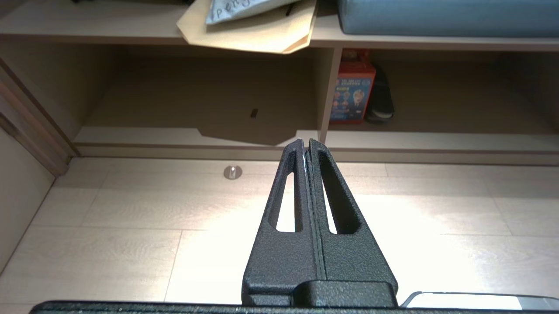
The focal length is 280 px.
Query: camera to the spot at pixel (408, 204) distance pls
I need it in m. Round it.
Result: 0.84
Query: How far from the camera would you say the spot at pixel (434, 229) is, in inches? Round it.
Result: 31
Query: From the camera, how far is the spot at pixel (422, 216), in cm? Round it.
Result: 82
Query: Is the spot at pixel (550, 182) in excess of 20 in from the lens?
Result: yes
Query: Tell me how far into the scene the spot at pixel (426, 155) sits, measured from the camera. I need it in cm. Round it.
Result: 90
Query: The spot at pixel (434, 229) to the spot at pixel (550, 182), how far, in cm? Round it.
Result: 46
